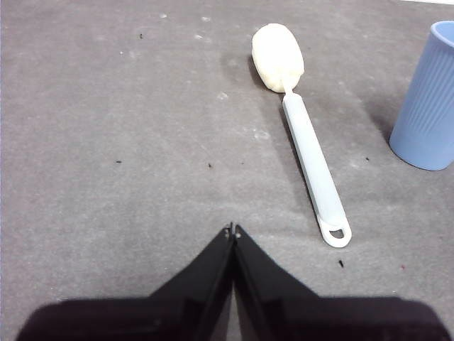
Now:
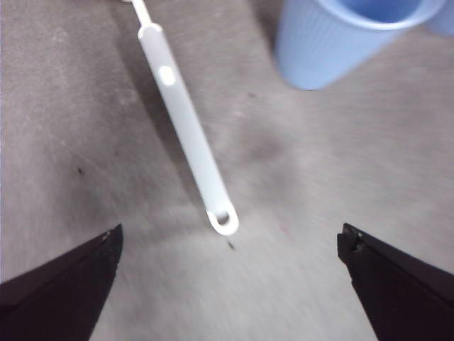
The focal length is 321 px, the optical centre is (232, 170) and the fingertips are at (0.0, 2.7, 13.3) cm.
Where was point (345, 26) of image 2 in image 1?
out of view
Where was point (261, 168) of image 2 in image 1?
[376, 209]
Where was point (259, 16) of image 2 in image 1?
[376, 119]
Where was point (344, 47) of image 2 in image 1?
out of view
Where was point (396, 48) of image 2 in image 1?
out of view
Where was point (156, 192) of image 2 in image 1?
[270, 196]
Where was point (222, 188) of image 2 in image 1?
[337, 206]
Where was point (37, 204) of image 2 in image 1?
[166, 175]
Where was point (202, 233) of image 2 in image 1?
[310, 240]
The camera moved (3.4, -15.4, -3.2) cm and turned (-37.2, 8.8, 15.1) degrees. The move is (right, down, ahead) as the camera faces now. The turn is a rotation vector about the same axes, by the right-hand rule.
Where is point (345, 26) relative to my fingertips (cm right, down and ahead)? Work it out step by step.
Match in image 1: out of view, so can't triangulate
Estimated depth ≈ 16.7 cm
Right of the camera = (x - centre x) * depth / focal length = (345 - 232) * 16.7 / 321 = 5.9 cm
Down from the camera = (y - centre y) * depth / focal length = (26 - 170) * 16.7 / 321 = -7.5 cm
Offset = (right, down, depth) - fingertips = (5.9, -7.5, 16.7) - (0.0, 2.7, 13.3) = (5.9, -10.2, 3.4) cm
Between the fingers? no
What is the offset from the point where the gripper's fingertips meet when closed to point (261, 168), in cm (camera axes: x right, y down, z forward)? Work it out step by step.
Match in image 1: (376, 209)
Lens distortion: small
Corrected for the turn = (376, 209) rotated by (37.2, -8.8, -15.1) degrees = (315, -51)
Disparity in y = -51 - 168 = -219 px
Pixels from centre = -51 - 170 = -221 px
Depth = (focal length * move down - pixels from centre * move ahead) / disparity = (321 * (-15.4) - (-221) * (-3.2)) / (-219) = (-4943.4 - 707.2) / (-219) = -5650.6 / (-219) = 25.8 cm
Right of the camera = (x - centre x) * depth / focal length = (261 - 232) * 25.8 / 321 = 2.3 cm
Down from the camera = (y - centre y) * depth / focal length = (168 - 170) * 25.8 / 321 = -0.2 cm
Offset = (right, down, depth) - fingertips = (2.3, -0.2, 25.8) - (0.0, 2.7, 13.3) = (2.3, -2.9, 12.5) cm
Between the fingers? no
